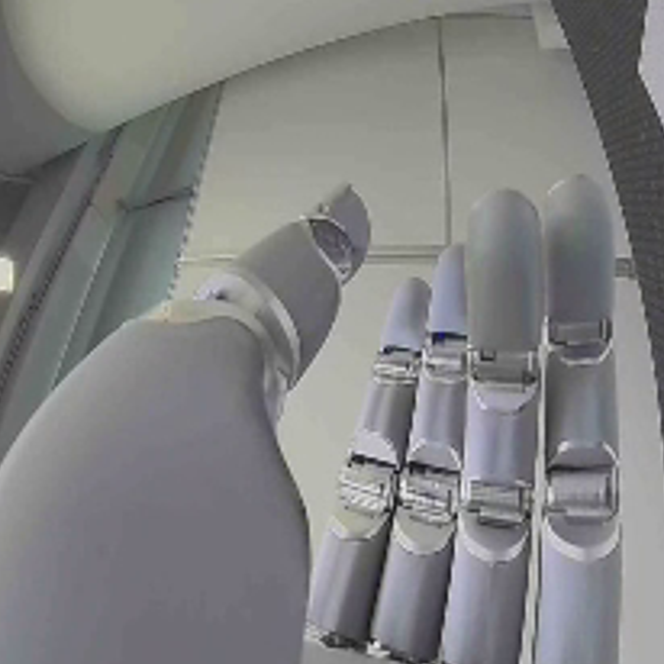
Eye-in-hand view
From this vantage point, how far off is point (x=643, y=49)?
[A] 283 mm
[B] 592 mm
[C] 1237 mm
[A]
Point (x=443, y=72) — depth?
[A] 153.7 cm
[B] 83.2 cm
[A]
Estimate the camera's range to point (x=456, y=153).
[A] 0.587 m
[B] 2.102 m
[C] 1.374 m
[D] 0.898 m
[C]
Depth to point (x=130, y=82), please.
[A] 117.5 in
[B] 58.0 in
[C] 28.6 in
[B]
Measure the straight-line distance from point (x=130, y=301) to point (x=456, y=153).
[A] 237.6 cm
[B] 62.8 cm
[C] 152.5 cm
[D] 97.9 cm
[C]
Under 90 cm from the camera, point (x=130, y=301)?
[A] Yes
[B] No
[B]
